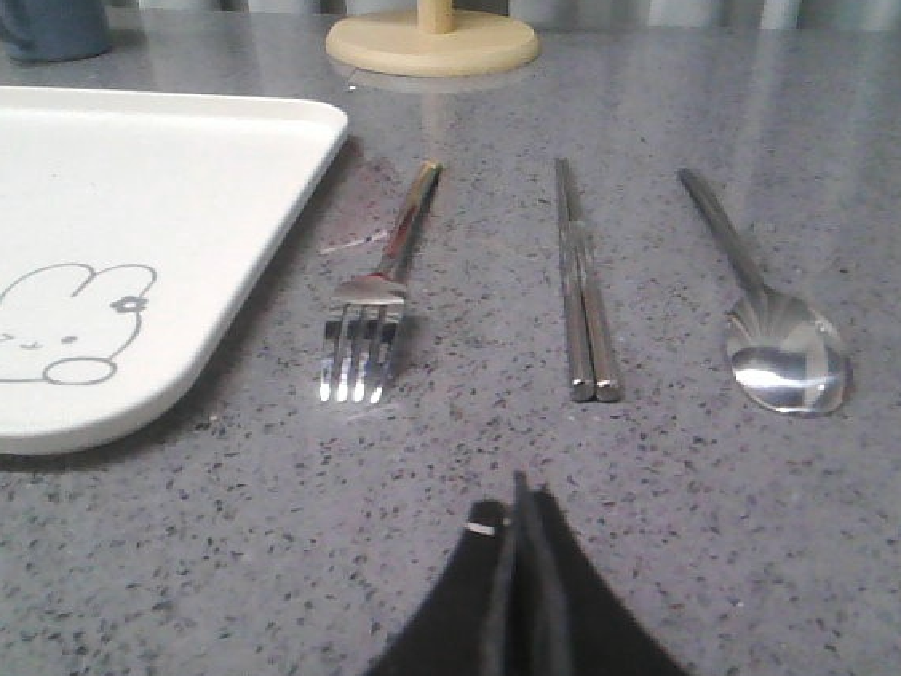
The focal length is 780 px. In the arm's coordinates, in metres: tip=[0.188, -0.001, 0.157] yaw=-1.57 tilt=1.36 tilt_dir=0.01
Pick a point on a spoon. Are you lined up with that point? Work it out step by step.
Spoon: pixel (786, 352)
Spot straight below the gripper: below the image
Error right in the image ≈ 0.085 m
Error up in the image ≈ 0.132 m
Image right, in the arm's axes = (cos(yaw), sin(yaw)) = (cos(-1.57), sin(-1.57)) = (0.001, -1.000)
Image up, in the arm's axes = (-sin(yaw), cos(yaw)) = (1.000, 0.001)
Move = error right · image right + error up · image up = 0.085 · (0.001, -1.000) + 0.132 · (1.000, 0.001) = (0.132, -0.085) m
Goal = tip + move = (0.188, -0.001) + (0.132, -0.085) = (0.320, -0.086) m
Distance to move = √(0.132² + (-0.085)²) = 0.157 m
Lined up (within 0.02 m)? 0.157 ≥ 0.02, so no
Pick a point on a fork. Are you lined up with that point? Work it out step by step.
Fork: pixel (357, 353)
Spot straight below the gripper: below the image
Error right in the image ≈ -0.050 m
Error up in the image ≈ 0.118 m
Image right, in the arm's axes = (cos(yaw), sin(yaw)) = (cos(-1.57), sin(-1.57)) = (0.001, -1.000)
Image up, in the arm's axes = (-sin(yaw), cos(yaw)) = (1.000, 0.001)
Move = error right · image right + error up · image up = -0.050 · (0.001, -1.000) + 0.118 · (1.000, 0.001) = (0.118, 0.050) m
Goal = tip + move = (0.188, -0.001) + (0.118, 0.050) = (0.306, 0.049) m
Distance to move = √(0.118² + 0.050²) = 0.128 m
Lined up (within 0.02 m)? 0.128 ≥ 0.02, so no
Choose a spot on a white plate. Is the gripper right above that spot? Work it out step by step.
White plate: pixel (147, 205)
Spot straight below the gripper: below the image
Error right in the image ≈ -0.155 m
Error up in the image ≈ 0.228 m
Image right, in the arm's axes = (cos(yaw), sin(yaw)) = (cos(-1.57), sin(-1.57)) = (0.001, -1.000)
Image up, in the arm's axes = (-sin(yaw), cos(yaw)) = (1.000, 0.001)
Move = error right · image right + error up · image up = -0.155 · (0.001, -1.000) + 0.228 · (1.000, 0.001) = (0.228, 0.155) m
Goal = tip + move = (0.188, -0.001) + (0.228, 0.155) = (0.416, 0.154) m
Distance to move = √(0.228² + 0.155²) = 0.276 m
Lined up (within 0.02 m)? 0.276 ≥ 0.02, so no
